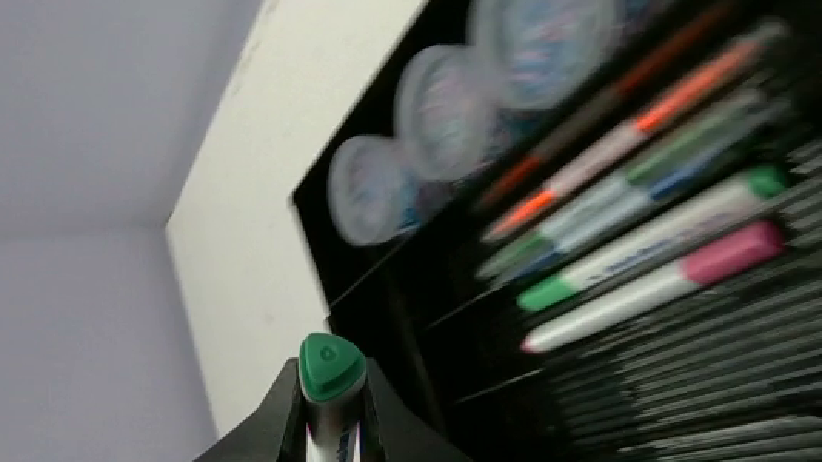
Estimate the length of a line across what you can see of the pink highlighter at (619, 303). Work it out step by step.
Physical size ≈ 12.1 cm
Endpoints: (522, 347), (780, 233)
Size in pixels = sqrt((780 - 522)^2 + (347 - 233)^2) = 282 px
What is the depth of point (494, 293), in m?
0.31
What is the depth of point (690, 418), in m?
0.24
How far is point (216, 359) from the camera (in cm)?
80.8
